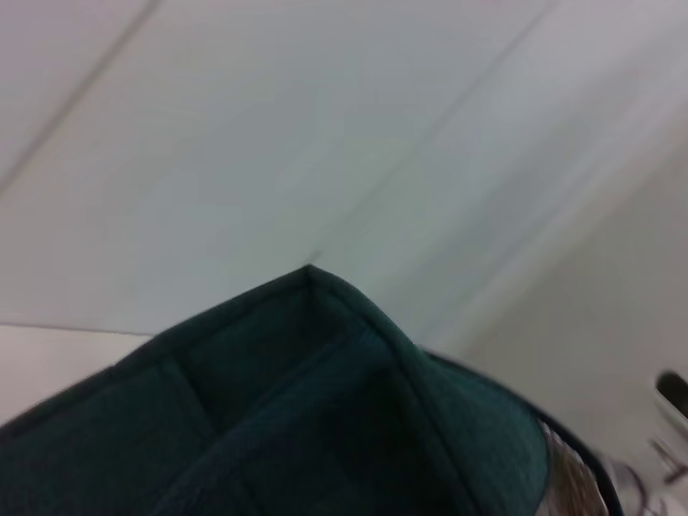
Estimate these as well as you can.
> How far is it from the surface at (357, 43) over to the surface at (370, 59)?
approximately 2.7cm
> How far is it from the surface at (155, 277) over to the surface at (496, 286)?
approximately 100.1cm
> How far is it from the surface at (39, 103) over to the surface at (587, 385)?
approximately 156.5cm
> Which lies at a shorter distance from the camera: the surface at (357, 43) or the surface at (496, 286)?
the surface at (357, 43)
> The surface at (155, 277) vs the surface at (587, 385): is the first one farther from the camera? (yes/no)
no
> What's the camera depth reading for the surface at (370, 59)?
approximately 52.6cm
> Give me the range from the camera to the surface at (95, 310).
approximately 53.4cm
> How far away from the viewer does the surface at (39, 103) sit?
approximately 36.2cm
